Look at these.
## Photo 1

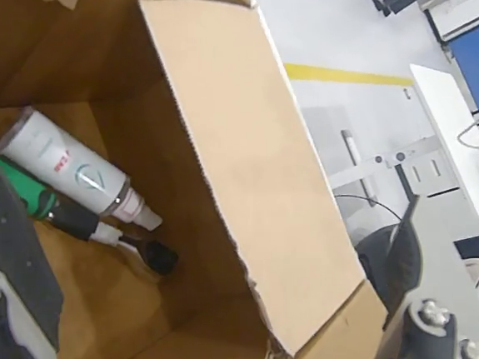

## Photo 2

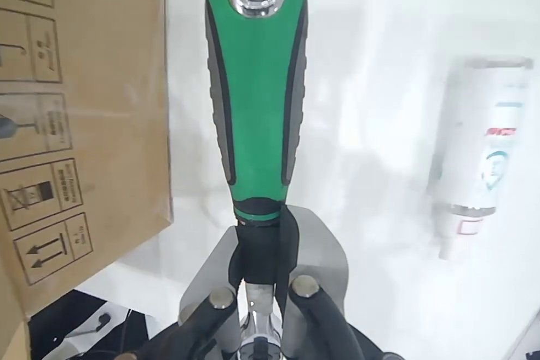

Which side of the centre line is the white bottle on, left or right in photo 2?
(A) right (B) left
A
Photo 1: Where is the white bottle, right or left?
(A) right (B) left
B
